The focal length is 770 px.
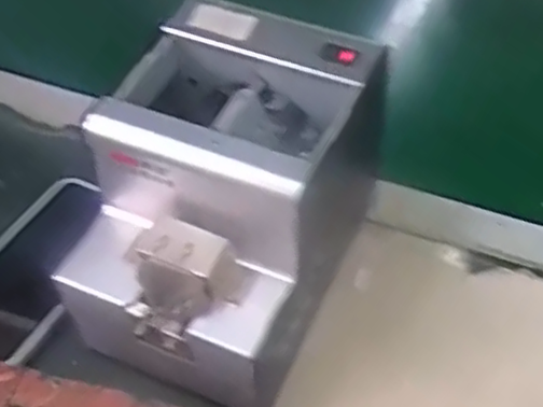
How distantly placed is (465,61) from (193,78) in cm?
19.1

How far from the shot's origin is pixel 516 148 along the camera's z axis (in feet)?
1.780

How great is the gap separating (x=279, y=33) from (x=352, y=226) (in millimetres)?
142

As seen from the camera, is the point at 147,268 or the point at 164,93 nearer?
the point at 147,268

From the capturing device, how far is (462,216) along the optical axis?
52.3cm

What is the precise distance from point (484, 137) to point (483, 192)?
0.038 meters

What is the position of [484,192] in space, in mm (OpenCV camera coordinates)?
(150, -8, 543)

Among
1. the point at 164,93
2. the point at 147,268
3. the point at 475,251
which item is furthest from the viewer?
the point at 475,251

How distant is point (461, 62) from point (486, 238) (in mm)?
120

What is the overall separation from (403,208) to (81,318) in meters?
0.221

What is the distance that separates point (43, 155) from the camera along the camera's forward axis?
0.566 metres

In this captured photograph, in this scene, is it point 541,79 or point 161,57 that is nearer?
point 161,57

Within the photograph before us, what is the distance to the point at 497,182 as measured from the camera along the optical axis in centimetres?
54.3

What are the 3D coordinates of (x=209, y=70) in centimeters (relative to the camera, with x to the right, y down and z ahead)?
(-3.7, -7.8, 46.4)

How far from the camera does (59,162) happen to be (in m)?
0.563

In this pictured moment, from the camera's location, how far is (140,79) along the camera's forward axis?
0.430 m

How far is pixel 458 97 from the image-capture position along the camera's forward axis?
0.531 m

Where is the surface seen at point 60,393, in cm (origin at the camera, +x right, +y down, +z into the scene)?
(-11.6, 10.5, 42.0)

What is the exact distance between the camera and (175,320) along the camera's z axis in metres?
0.399

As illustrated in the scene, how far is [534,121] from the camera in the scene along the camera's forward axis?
0.541 m

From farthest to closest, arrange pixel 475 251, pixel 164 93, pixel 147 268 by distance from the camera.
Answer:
pixel 475 251 → pixel 164 93 → pixel 147 268

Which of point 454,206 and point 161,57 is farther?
point 454,206

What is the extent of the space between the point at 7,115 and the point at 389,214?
0.953 feet
